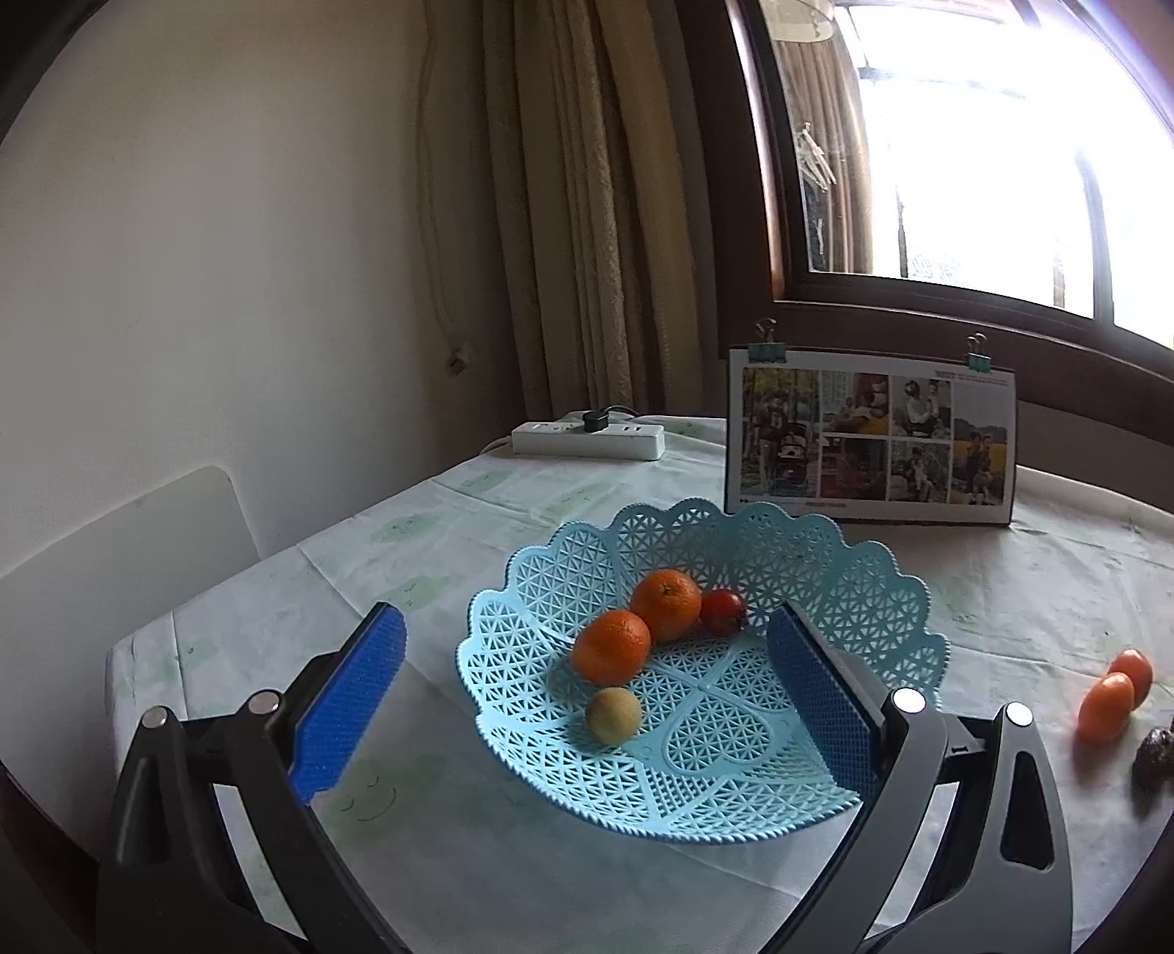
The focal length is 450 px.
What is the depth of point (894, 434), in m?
0.312
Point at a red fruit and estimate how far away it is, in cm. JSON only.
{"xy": [723, 610], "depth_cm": 23.0}
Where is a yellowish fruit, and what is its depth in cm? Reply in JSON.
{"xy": [613, 710], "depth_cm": 17.5}
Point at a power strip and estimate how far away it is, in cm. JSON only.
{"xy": [548, 439], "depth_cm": 54.0}
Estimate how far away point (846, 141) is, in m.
0.832
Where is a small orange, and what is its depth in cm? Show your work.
Position in the image: (666, 597)
Endpoints: (648, 575), (688, 630)
Apparent span = √((688 − 648)² + (630 − 575)²) = 68 px
Physical span ≈ 3.7 cm
Depth = focal length × physical span ÷ apparent span = 450 × 3.7 ÷ 68 = 24.5 cm
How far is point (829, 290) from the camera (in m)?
0.729
